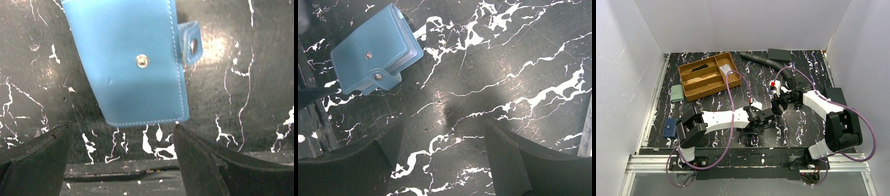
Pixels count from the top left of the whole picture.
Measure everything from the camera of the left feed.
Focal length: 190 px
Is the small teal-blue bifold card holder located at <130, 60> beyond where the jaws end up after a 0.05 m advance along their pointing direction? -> No.
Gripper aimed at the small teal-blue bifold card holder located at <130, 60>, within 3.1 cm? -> No.
